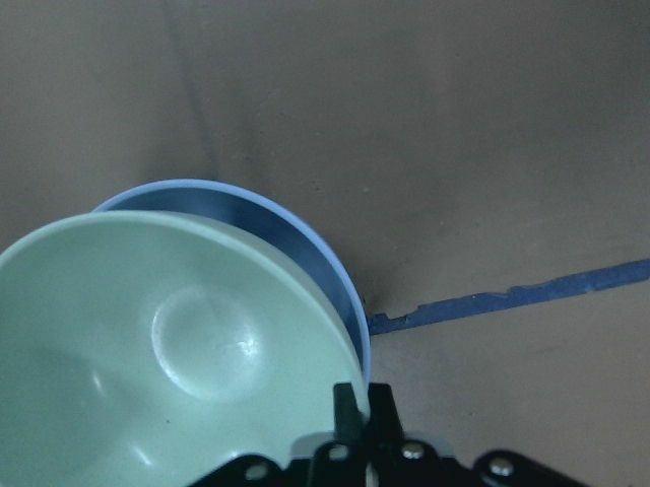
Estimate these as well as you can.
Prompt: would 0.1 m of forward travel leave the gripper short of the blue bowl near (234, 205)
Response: Nope.

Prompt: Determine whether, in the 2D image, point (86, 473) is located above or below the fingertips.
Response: Below.

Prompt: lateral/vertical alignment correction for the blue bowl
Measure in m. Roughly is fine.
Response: 0.05 to the left, 0.07 up

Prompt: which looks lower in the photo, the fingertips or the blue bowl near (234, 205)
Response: The fingertips.

